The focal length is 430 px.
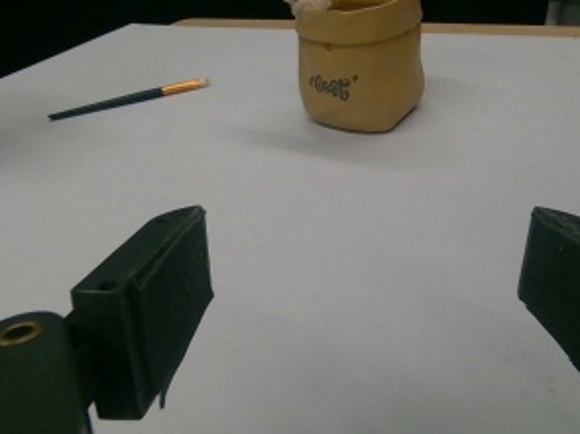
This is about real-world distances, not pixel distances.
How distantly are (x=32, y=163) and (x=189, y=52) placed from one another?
23.0 cm

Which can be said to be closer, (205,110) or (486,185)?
(486,185)

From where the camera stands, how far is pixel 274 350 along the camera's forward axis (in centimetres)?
16.5

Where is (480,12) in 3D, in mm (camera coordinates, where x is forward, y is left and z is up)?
(1519, -705, 756)

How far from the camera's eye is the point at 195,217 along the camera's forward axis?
0.317ft

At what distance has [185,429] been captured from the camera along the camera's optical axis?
0.149m

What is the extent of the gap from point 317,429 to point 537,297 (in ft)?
0.278

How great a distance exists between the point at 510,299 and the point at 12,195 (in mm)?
317

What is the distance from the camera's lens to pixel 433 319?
0.159 m

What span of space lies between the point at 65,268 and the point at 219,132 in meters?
0.143

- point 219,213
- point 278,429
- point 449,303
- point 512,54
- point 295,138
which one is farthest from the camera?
point 512,54

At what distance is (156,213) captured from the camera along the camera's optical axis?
257mm

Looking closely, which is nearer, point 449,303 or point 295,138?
point 449,303

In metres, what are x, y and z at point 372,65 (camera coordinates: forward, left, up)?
(0.246, -0.048, 0.088)

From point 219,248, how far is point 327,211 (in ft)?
0.193

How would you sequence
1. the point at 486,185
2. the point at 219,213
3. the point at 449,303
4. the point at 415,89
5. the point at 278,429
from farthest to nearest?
the point at 415,89, the point at 219,213, the point at 486,185, the point at 449,303, the point at 278,429

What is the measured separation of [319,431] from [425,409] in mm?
35

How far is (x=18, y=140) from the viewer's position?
38.7 cm

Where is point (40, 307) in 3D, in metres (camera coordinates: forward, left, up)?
(0.214, 0.119, -0.043)

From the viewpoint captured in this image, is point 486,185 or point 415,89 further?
point 415,89

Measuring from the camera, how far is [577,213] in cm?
18.4

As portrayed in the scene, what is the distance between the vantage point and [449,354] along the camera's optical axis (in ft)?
0.482

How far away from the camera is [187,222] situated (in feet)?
0.305
